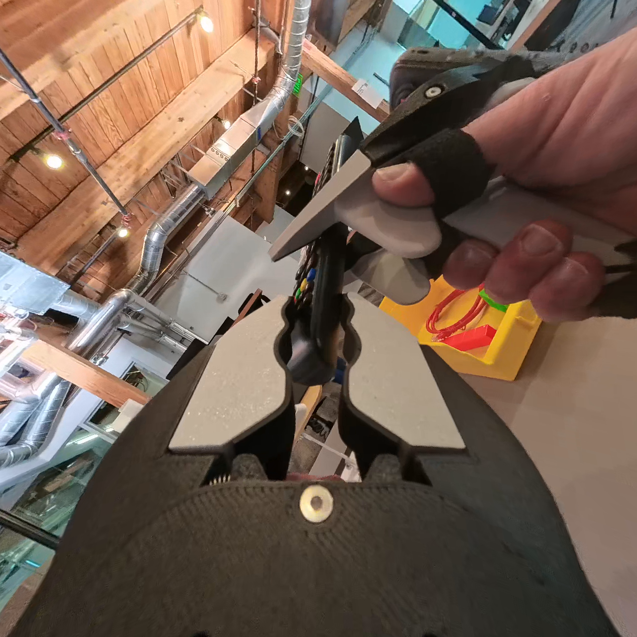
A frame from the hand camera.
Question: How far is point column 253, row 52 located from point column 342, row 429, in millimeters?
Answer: 5005 mm

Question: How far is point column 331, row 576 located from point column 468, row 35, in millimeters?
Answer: 6993 mm

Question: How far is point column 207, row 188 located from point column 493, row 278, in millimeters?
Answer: 3877 mm

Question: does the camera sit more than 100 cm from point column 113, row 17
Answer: Yes

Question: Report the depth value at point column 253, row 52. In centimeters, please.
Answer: 351.9 cm

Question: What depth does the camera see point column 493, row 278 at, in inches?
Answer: 5.3 in

